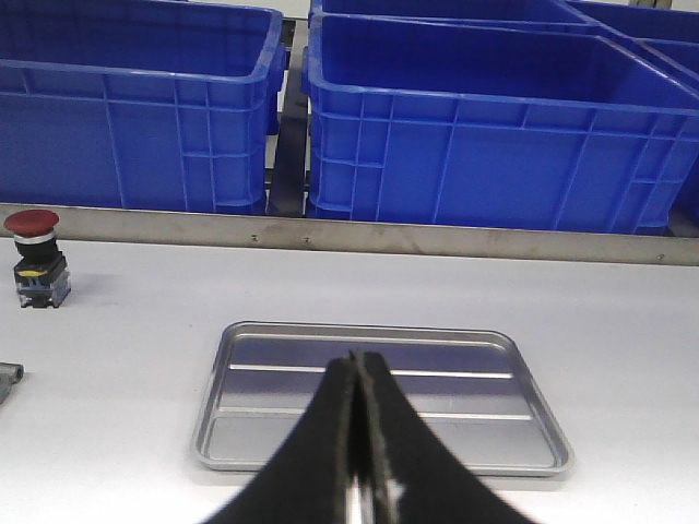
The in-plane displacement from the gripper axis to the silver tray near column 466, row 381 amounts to 0.087 m to the right and 0.167 m down.
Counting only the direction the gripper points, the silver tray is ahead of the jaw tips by 0.252 m.
